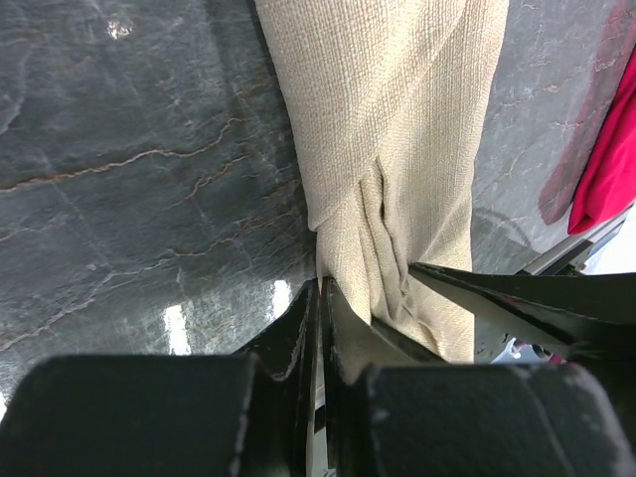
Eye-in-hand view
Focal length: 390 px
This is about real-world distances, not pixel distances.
point-to-point distance the spot at (282, 15)–the spot at (115, 96)	4.5 cm
estimated 3D distance, the spot at (620, 204) to the spot at (539, 216)	11.3 cm
the spot at (620, 204) camera distance	37.0 cm
greater camera distance (the spot at (587, 136), the spot at (115, 96))	The spot at (587, 136)
the spot at (282, 15) observed depth	9.6 cm
the spot at (147, 190) depth estimate	10.0 cm
range to the spot at (325, 73)	10.5 cm
the spot at (539, 216) z distance from camera	32.7 cm
